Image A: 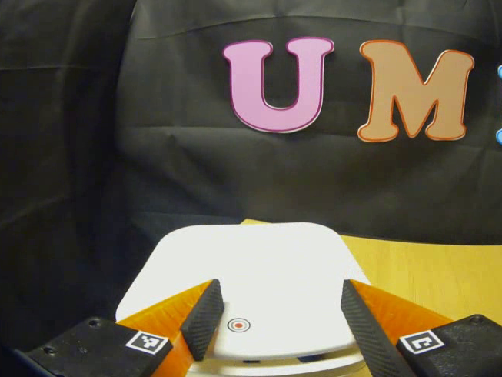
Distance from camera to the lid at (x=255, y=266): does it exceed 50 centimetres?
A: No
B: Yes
A

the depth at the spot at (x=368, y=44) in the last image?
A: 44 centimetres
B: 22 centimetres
A

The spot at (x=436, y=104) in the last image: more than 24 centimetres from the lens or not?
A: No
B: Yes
B

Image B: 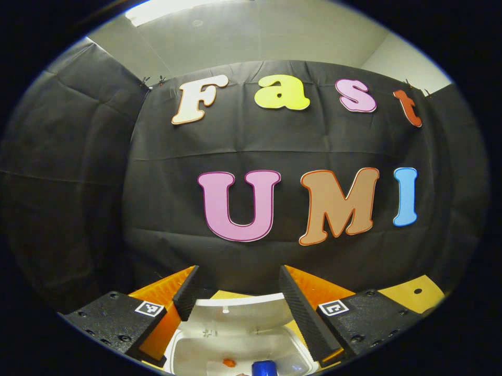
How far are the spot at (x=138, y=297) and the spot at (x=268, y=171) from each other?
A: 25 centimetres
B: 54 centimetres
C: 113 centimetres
B

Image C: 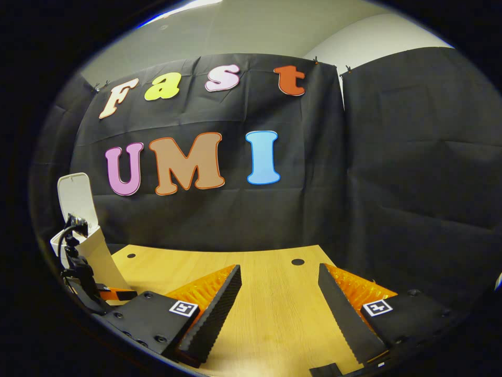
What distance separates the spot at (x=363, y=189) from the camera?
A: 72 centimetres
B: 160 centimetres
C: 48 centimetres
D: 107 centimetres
A

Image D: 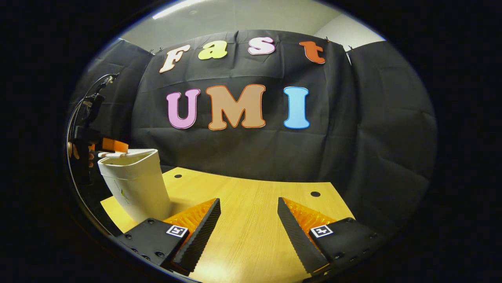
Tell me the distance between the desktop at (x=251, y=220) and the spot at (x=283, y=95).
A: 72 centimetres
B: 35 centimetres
A

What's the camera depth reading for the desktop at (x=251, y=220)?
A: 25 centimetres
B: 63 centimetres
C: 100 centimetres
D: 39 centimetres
D

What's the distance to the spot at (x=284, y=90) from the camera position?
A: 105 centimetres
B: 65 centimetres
B

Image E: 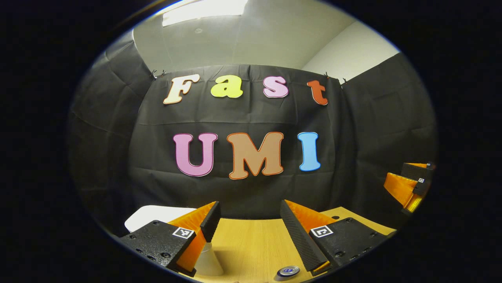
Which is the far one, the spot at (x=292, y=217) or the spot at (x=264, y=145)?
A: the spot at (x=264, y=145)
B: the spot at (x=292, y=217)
A

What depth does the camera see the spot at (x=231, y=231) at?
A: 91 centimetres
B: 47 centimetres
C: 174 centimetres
B

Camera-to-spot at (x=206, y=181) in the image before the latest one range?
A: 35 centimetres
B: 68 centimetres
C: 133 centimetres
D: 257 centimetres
B

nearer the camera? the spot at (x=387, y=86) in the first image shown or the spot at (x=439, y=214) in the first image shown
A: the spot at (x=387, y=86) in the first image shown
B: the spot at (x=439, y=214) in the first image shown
A

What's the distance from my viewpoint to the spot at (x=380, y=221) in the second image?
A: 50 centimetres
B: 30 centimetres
A

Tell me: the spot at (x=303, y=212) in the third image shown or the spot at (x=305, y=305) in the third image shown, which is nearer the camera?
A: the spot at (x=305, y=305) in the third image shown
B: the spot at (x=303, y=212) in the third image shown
A

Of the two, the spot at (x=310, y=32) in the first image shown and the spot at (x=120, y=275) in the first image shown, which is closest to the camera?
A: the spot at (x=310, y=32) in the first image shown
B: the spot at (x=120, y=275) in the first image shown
A

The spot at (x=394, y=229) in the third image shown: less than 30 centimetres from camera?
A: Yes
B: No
B

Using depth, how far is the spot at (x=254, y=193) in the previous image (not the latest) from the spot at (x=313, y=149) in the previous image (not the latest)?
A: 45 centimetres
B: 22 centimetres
A

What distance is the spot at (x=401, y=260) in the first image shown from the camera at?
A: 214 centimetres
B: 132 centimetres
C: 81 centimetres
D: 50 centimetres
D

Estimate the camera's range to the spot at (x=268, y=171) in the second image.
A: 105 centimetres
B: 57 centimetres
B

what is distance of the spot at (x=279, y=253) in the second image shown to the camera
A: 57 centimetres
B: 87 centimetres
A

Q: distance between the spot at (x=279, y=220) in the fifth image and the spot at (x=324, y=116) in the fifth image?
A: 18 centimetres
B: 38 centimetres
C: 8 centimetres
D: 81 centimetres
D

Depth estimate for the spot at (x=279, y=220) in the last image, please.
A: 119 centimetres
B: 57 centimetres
B

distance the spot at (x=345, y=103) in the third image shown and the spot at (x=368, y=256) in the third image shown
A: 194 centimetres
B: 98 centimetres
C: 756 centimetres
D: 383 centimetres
B

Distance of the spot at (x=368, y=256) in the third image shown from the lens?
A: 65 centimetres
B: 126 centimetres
A

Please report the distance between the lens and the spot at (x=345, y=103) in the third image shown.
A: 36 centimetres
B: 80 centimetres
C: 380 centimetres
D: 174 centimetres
B

